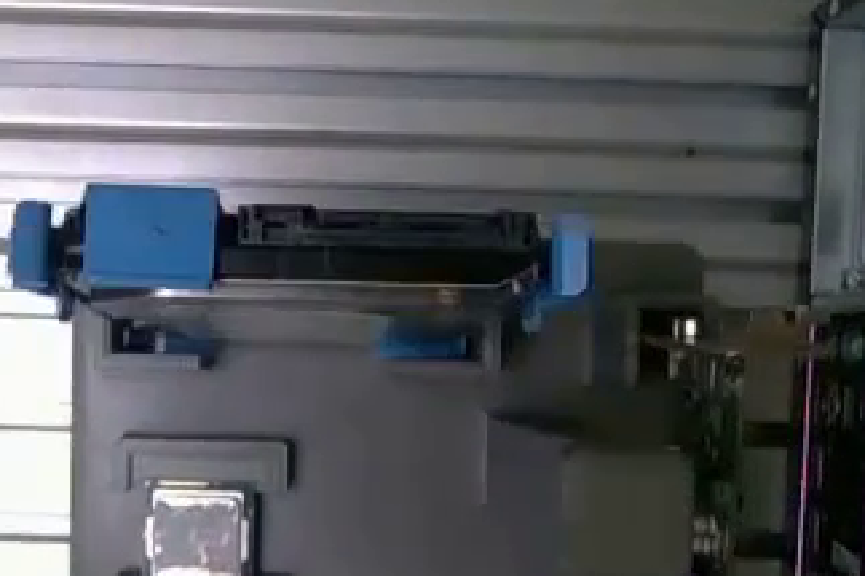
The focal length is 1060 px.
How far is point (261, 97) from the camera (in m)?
0.37
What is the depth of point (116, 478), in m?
0.36
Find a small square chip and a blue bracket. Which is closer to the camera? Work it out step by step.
Small square chip: at (196, 542), depth ≈ 35.4 cm
Blue bracket: at (151, 239), depth ≈ 21.1 cm
Comparison: 21.1 < 35.4
Closer: blue bracket
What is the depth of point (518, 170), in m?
0.37
